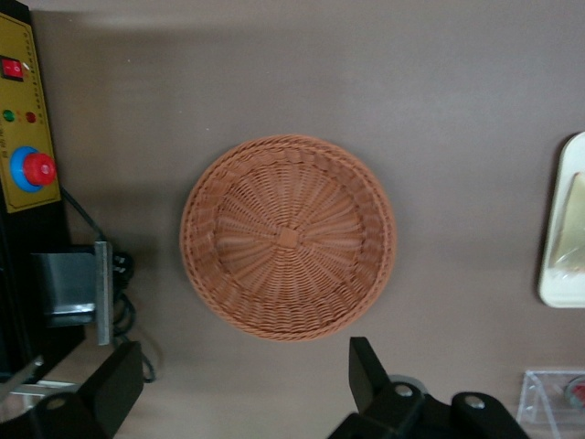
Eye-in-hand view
the point at <538, 164> distance from lens - 50 cm
the point at <248, 267> distance from lens - 53 cm
the point at <313, 320> distance from lens - 53 cm
